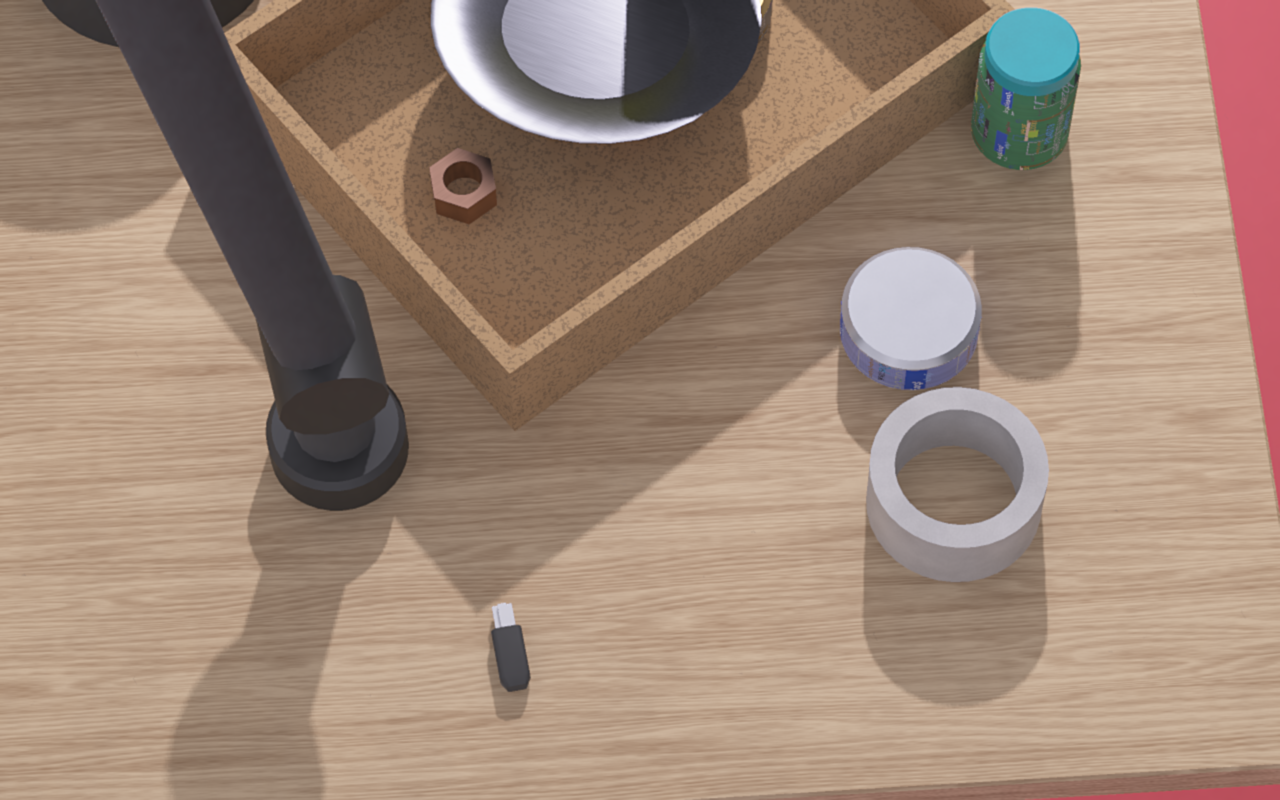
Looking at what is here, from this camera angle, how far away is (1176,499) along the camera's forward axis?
2.137 m

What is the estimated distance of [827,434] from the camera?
85.03 inches

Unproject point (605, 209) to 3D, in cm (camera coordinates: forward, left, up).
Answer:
(223.1, 2.2, 11.9)

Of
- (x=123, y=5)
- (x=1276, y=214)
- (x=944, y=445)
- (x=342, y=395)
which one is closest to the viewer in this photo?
(x=123, y=5)

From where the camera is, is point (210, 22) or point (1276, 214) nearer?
point (210, 22)

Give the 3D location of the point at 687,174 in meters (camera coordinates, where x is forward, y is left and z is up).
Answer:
(2.242, -0.030, 0.142)

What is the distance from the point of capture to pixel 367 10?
2.281 m

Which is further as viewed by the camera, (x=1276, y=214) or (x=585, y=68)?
(x=1276, y=214)

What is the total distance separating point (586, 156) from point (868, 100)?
189mm

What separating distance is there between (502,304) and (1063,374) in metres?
0.347

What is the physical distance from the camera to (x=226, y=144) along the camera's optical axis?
5.862ft

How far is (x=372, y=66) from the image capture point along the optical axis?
2281 millimetres

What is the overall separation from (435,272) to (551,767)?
0.305 meters

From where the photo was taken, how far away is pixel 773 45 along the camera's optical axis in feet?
7.498

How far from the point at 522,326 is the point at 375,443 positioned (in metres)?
0.132

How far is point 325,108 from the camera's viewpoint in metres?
2.267

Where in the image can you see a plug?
(509, 649)

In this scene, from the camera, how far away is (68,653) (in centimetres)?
209.8
